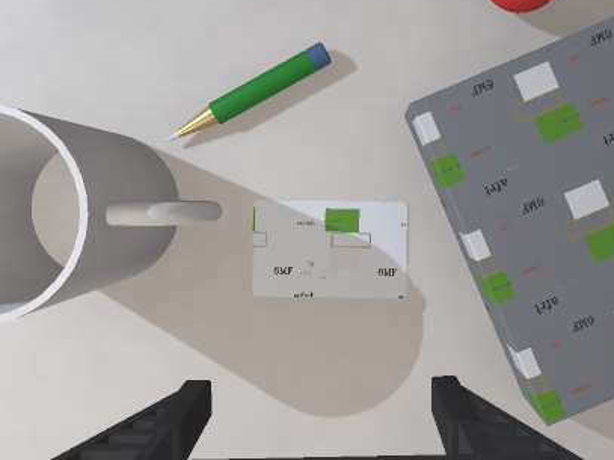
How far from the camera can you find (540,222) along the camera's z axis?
0.245 m

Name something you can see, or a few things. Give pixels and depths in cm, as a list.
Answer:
- card [329, 249]: 29.7 cm
- mug [18, 211]: 30.0 cm
- marker [257, 89]: 28.4 cm

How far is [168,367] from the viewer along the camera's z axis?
31.2 centimetres

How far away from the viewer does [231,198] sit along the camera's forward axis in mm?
302

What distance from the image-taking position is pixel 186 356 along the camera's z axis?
0.311 meters

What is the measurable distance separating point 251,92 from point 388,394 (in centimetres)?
18.3

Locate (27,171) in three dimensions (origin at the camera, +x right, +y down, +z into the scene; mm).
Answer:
(-147, -32, 298)

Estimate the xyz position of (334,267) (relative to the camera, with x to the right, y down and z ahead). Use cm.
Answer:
(1.6, 2.1, 29.7)

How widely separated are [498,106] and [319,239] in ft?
0.392

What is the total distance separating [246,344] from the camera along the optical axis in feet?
1.006

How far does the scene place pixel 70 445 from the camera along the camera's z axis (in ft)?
1.054

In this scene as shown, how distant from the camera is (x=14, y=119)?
23.6cm

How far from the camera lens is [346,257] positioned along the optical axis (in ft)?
0.972
